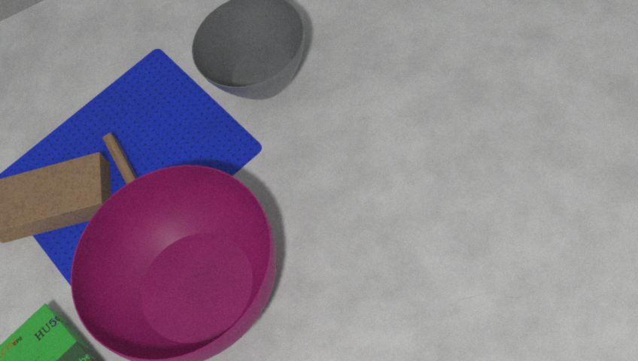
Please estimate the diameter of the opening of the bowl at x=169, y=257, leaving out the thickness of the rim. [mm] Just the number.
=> 216
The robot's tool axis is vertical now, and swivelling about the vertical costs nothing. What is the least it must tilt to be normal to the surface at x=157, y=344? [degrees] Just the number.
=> 38
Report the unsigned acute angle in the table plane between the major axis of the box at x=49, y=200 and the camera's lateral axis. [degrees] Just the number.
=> 10
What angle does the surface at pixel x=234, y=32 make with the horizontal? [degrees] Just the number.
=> 65
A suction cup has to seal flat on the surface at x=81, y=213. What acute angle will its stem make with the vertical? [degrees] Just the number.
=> 90
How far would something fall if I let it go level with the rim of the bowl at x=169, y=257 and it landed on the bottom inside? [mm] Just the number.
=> 83
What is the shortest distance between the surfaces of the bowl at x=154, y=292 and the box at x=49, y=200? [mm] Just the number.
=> 56
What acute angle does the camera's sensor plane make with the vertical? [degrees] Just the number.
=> 59
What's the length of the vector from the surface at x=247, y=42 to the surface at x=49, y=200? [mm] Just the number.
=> 315
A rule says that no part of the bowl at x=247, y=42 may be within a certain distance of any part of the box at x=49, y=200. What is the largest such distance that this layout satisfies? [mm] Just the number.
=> 160
